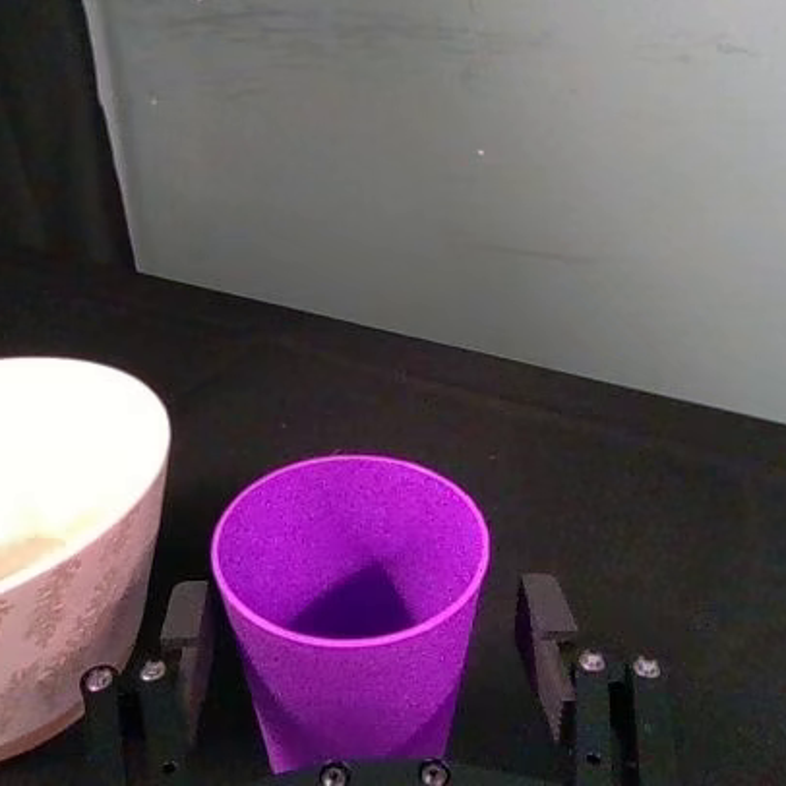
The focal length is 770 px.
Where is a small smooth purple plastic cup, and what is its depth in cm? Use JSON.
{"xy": [349, 562], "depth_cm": 21.2}
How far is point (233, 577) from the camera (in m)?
0.178
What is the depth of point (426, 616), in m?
0.206
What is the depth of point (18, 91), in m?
0.851
